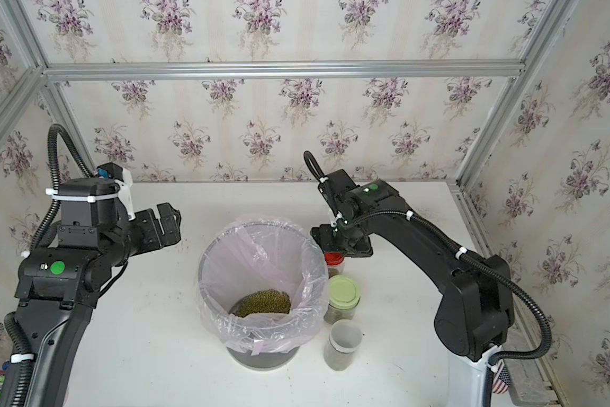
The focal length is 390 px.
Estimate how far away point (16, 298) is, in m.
0.416
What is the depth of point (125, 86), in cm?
101.9
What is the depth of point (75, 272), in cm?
42.5
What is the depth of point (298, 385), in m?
0.844
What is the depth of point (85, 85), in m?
1.012
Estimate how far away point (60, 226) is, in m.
0.473
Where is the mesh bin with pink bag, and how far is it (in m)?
(262, 290), 0.952 m
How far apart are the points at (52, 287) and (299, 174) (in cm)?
93.2
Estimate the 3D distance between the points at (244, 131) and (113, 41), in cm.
40.4
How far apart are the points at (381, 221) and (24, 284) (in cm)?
49.4
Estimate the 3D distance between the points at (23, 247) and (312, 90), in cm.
82.3
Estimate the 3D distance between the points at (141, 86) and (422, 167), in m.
0.887
